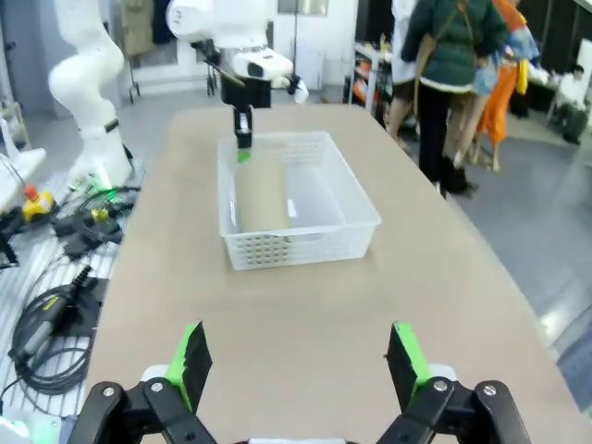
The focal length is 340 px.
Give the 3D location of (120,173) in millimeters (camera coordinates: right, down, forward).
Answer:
(-484, -165, 830)

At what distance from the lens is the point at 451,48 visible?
4.927 feet

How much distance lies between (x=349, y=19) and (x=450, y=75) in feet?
8.363

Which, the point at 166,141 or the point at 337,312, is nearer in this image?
the point at 337,312

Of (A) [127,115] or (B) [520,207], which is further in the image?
(A) [127,115]

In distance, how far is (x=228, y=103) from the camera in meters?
0.529

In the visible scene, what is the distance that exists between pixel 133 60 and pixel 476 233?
3920mm

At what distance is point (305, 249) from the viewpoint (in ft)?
1.493

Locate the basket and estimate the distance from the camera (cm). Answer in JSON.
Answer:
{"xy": [366, 217], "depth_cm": 47.9}

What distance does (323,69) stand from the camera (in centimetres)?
381.2

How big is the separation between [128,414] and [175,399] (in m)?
0.017

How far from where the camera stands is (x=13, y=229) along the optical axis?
0.645 m

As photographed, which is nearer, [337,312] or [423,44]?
[337,312]

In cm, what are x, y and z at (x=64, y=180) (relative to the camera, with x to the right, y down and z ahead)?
(-73.3, -16.7, 87.6)

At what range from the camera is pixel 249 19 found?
0.429 metres

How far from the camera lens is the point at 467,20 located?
54.80 inches

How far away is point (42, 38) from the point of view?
2.720m

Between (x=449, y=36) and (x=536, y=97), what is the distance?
13.602 ft
